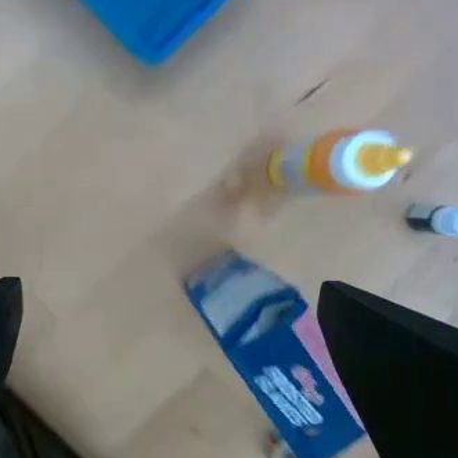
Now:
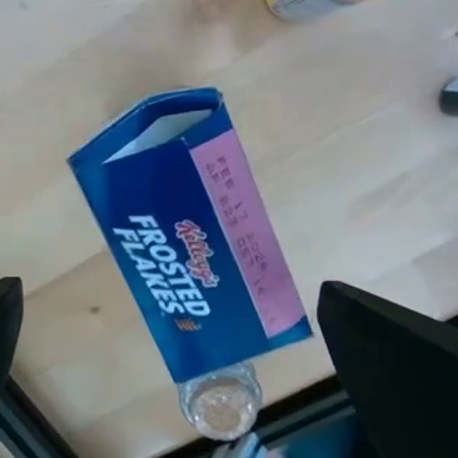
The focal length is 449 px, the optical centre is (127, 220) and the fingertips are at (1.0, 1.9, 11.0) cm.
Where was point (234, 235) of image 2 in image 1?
[326, 370]
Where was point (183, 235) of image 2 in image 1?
[297, 375]
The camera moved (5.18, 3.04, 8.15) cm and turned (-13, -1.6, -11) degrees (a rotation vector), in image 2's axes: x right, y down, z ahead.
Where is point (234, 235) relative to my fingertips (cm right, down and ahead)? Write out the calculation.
Match in image 1: (326, 370)
Lens distortion: small
Corrected for the turn = (326, 370) rotated by (13, 1.6, 11) degrees = (308, 299)
Disparity in x = 308 - 234 = 74 px
Pixels from centre = 308 - 127 = 181 px
Depth = (focal length * move right - pixels from centre * move ahead) / disparity = (449 * 5.18 - 181 * 8.15) / 74 = (2325.82 - 1475.15) / 74 = 850.67 / 74 = 11.5 cm
Right of the camera = (x - centre x) * depth / focal length = (234 - 127) * 11.5 / 449 = 2.7 cm
Down from the camera = (y - centre y) * depth / focal length = (235 - 220) * 11.5 / 449 = 0.4 cm
Offset = (right, down, depth) - fingertips = (2.7, 0.4, 11.5) - (1.0, 1.9, 11.0) = (1.7, -1.5, 0.5) cm
Would closing now pinch that exact spot? maybe
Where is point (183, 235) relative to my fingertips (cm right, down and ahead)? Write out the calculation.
Match in image 1: (297, 375)
Lens distortion: small
Corrected for the turn = (297, 375) rotated by (13, 1.6, 11) degrees = (279, 298)
Disparity in x = 279 - 183 = 96 px
Pixels from centre = 279 - 127 = 152 px
Depth = (focal length * move right - pixels from centre * move ahead) / disparity = (449 * 5.18 - 152 * 8.15) / 96 = (2325.82 - 1238.8) / 96 = 1087.02 / 96 = 11.3 cm
Right of the camera = (x - centre x) * depth / focal length = (183 - 127) * 11.3 / 449 = 1.4 cm
Down from the camera = (y - centre y) * depth / focal length = (235 - 220) * 11.3 / 449 = 0.4 cm
Offset = (right, down, depth) - fingertips = (1.4, 0.4, 11.3) - (1.0, 1.9, 11.0) = (0.4, -1.5, 0.3) cm
Would closing now pinch that exact spot? maybe
